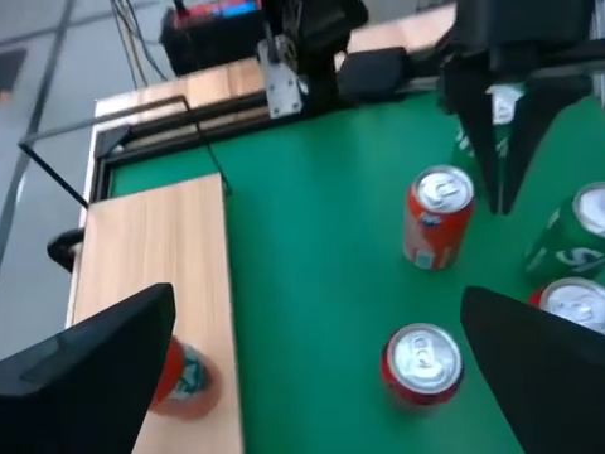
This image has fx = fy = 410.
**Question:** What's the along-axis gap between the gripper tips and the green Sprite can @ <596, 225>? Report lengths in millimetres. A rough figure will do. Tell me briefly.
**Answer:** That'd be 226 mm.

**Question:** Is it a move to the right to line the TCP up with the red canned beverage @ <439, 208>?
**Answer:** yes

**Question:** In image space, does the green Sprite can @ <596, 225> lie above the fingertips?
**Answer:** Yes.

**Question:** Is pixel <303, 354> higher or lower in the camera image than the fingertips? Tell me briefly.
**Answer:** Pixel <303, 354> is lower in the camera image.

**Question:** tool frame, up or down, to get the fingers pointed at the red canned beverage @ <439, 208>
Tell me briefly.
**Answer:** Move down.

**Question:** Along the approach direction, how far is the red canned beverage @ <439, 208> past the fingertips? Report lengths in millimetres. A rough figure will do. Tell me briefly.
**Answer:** 269 mm or so.

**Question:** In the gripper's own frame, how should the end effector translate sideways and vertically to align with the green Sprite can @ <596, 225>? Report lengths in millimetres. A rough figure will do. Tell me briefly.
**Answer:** You'd move 254 mm to the right and 56 mm down.

